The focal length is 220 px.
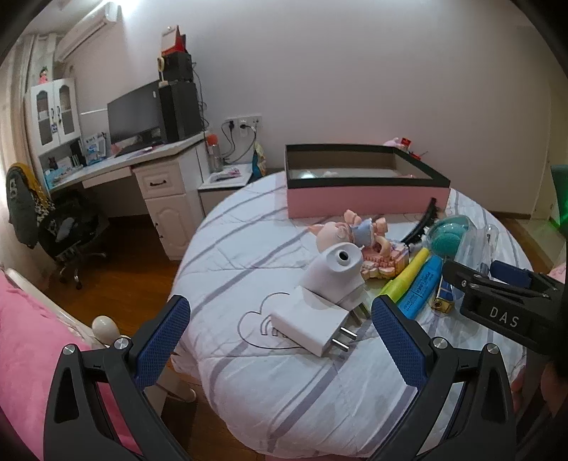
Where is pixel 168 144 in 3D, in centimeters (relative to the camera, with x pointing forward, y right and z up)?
(105.6, -61.8, 50.1)

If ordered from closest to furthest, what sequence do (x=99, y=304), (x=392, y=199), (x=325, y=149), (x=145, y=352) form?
(x=145, y=352) < (x=392, y=199) < (x=325, y=149) < (x=99, y=304)

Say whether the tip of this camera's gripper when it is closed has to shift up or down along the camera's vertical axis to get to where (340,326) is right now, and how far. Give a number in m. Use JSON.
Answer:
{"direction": "down", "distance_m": 0.033}

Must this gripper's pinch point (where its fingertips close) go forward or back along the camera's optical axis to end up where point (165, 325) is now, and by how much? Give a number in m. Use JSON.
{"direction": "back", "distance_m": 0.051}

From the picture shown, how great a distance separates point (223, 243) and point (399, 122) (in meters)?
1.559

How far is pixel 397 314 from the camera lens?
8.4 centimetres

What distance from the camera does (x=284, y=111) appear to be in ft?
4.184

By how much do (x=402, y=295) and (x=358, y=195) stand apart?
167mm

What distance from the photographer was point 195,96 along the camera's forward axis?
1.135 meters

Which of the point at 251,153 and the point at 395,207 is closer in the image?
the point at 395,207

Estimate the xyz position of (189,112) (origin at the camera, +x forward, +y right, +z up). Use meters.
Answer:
(1.091, -0.534, 0.722)

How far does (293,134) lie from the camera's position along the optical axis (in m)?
1.363

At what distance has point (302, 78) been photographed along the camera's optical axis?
44.97 inches

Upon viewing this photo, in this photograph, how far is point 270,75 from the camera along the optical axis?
44.90 inches

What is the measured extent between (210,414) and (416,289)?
819mm

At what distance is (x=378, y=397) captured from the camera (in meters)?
0.106

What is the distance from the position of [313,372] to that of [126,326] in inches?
48.75

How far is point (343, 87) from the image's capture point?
1.149 m

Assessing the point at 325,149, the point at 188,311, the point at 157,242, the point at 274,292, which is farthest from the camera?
the point at 157,242

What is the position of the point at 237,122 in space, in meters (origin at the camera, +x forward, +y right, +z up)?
(1.320, -0.272, 0.747)

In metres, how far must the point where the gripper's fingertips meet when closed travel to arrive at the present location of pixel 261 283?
0.081

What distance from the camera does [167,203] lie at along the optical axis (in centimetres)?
110.1

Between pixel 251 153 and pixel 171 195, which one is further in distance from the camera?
pixel 251 153

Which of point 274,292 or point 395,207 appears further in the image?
point 395,207

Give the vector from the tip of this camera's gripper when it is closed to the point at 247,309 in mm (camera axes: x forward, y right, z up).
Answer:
(53, -27, -32)

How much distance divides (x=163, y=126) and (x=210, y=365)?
1.298 m

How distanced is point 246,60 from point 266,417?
62.59 inches
